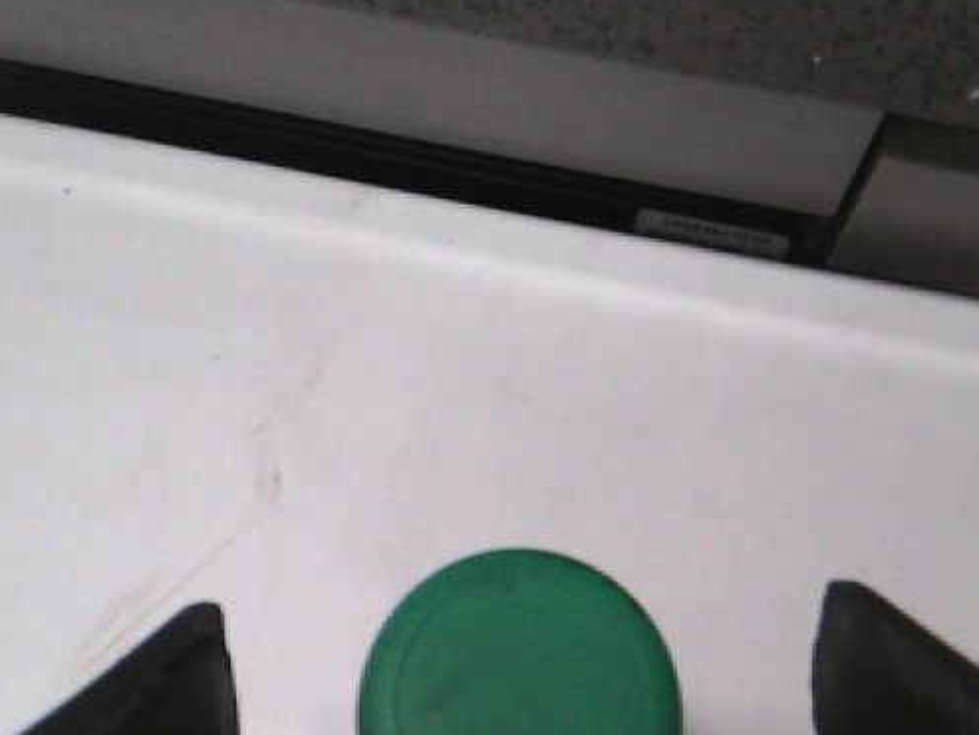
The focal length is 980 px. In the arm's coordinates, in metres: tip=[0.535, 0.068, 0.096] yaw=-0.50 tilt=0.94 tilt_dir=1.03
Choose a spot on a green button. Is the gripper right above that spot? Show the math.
Green button: at (519, 706)
Spot straight below the gripper: (540, 668)
Error right in the image ~ -0.002 m
Error up in the image ~ -0.005 m
Image right, in the arm's axes = (cos(yaw), sin(yaw)) = (cos(-0.50), sin(-0.50)) = (0.878, -0.479)
Image up, in the arm's axes = (-sin(yaw), cos(yaw)) = (0.479, 0.878)
Move = error right * image right + error up * image up = -0.002 * (0.878, -0.479) + (-0.005) * (0.479, 0.878) = (-0.004, -0.003) m
New position = tip + move = (0.535, 0.068) + (-0.004, -0.003) = (0.531, 0.065) m
Length of the move = sqrt((-0.004)**2 + (-0.003)**2) = 0.005 m
Lined up (within 0.02 m)? 0.005 < 0.02, so yes
